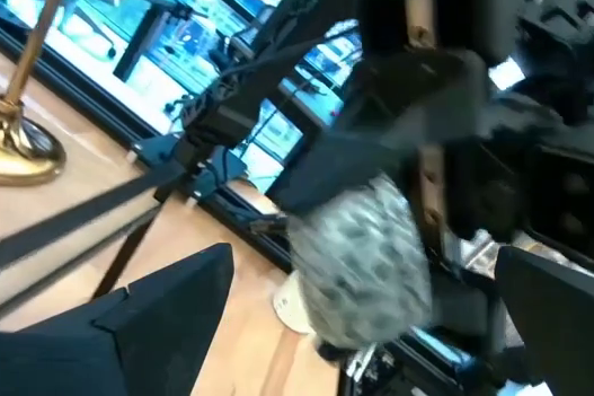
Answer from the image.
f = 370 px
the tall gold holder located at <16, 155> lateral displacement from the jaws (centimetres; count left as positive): 17.9
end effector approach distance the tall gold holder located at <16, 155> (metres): 0.093
